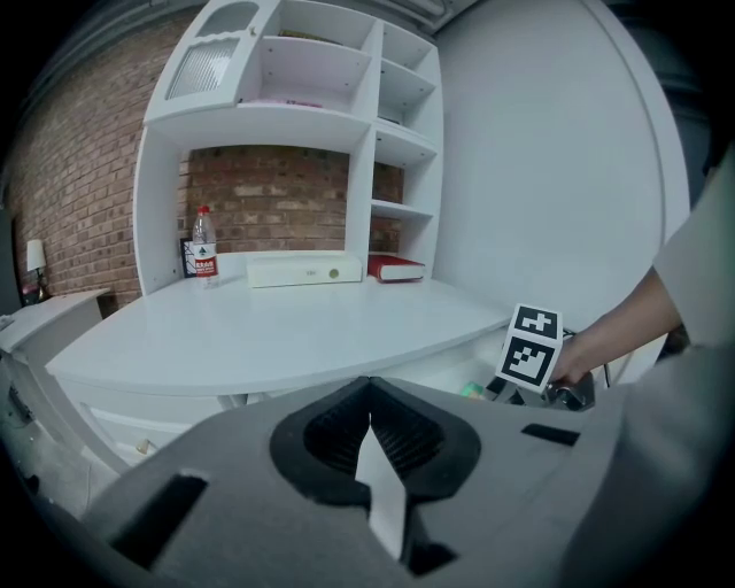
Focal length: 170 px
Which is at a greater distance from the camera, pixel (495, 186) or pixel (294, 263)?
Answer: Pixel (495, 186).
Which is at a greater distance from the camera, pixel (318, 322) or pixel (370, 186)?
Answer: Pixel (370, 186).
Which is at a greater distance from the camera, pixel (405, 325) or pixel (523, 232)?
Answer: Pixel (523, 232).
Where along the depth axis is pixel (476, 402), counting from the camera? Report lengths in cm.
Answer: 7 centimeters.
